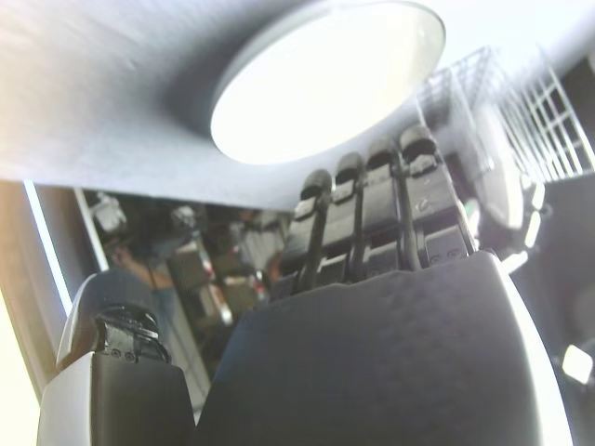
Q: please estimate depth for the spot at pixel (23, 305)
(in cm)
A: 41.8 centimeters, roughly.
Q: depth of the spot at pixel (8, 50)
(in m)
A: 0.140 meters, roughly.
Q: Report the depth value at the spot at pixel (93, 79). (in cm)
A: Roughly 17.6 centimeters.
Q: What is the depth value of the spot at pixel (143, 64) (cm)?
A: The depth is 18.1 centimeters.
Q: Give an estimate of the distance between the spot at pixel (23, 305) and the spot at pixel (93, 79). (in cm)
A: My estimate is 41.5 centimeters.
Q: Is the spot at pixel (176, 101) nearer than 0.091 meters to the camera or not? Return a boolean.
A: False
